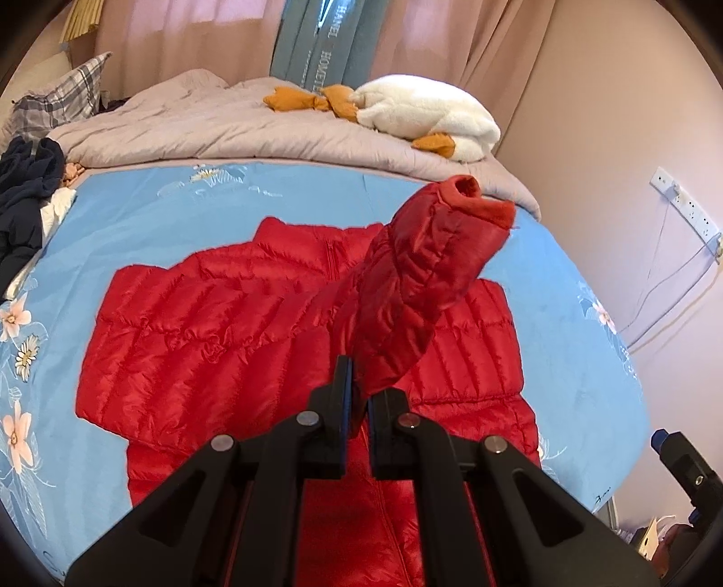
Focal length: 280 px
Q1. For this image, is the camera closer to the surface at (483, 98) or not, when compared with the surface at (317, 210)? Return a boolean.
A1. False

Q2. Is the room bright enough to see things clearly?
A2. Yes, the room is well lit and the main objects are easy to see.

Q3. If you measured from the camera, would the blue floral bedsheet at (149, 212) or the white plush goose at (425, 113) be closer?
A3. blue floral bedsheet

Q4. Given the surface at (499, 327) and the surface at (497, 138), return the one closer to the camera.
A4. surface at (499, 327)

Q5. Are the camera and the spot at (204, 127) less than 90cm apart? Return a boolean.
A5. True

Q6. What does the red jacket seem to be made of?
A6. It seems to be made of a smooth, quilted synthetic fabric with padding inside.

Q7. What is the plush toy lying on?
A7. the folded beige-pink quilt

